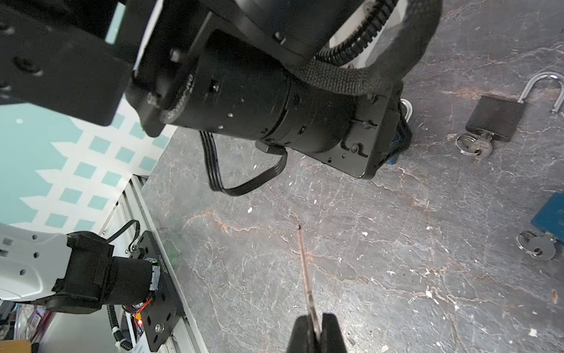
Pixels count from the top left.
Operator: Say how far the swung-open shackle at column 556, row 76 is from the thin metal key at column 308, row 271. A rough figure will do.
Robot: 10in
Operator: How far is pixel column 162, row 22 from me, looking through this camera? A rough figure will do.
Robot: 4in
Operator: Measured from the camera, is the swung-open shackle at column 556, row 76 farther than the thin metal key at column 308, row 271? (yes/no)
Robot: no
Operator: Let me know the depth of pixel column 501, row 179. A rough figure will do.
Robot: 7in
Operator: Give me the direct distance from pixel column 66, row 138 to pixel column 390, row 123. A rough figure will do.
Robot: 26in
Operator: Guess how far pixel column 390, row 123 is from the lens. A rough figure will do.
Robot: 7in
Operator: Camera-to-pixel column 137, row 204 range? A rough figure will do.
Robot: 25in
